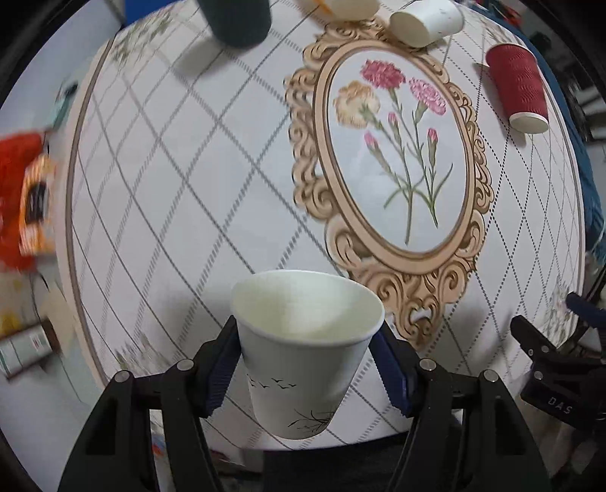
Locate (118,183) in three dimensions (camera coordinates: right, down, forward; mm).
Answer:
(-203, -80, 184)

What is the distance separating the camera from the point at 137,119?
0.18 meters

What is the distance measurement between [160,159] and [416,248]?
10.17 inches

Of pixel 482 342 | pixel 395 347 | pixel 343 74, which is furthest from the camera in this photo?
pixel 482 342

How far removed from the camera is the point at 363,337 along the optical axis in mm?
83

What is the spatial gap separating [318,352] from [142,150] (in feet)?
0.82

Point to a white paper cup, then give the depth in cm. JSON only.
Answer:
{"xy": [303, 352], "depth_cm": 7.7}

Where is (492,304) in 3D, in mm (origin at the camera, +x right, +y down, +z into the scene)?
(215, 54, 196)

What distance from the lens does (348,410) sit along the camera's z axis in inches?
8.13

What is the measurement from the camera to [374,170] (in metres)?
0.18

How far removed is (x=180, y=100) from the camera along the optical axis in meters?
0.18

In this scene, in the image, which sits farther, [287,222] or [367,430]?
[367,430]

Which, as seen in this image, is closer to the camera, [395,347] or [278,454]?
[395,347]

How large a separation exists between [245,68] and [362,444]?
1.466 ft

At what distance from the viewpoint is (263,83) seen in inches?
6.91

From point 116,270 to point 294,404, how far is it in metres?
0.23

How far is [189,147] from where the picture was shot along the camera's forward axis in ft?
0.60

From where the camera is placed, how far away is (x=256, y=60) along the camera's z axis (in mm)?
172
